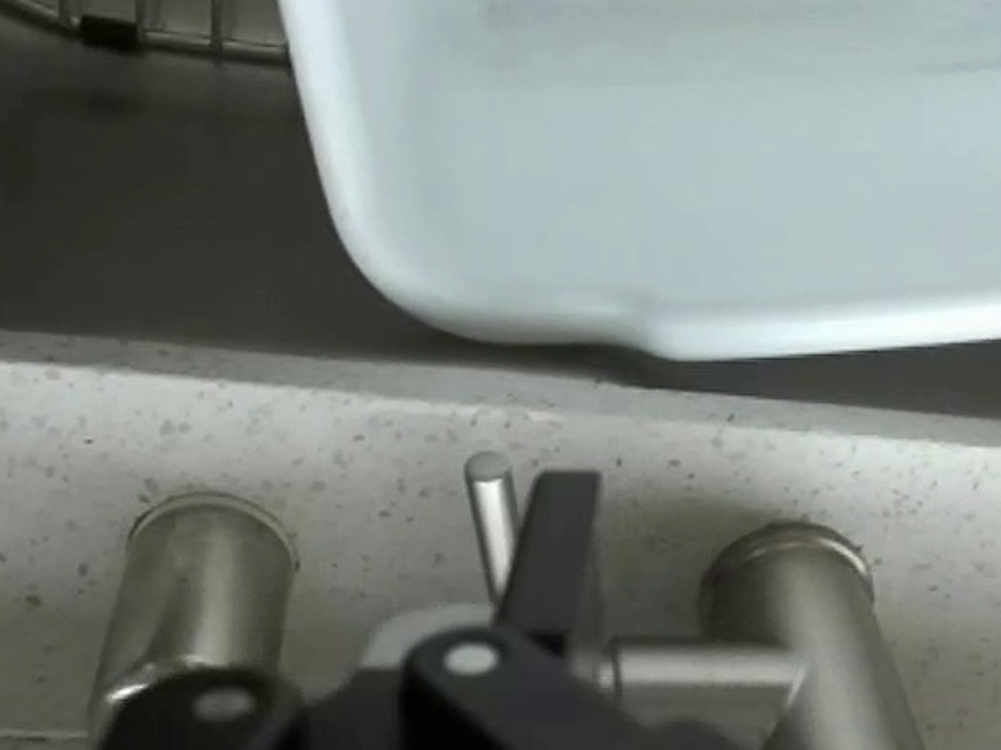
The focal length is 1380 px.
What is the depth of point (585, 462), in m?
0.389
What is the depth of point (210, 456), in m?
0.371
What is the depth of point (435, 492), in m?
0.386
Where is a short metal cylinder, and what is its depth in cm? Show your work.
Location: (210, 557)
Edge pixels: (116, 602), (282, 635)
Size in pixels = √((282 − 116)² + (635 − 602)²) = 169 px
True size ≈ 4.2 cm
Depth = focal length × true size ÷ size in pixels = 1380 × 4.2 ÷ 169 = 34.3 cm
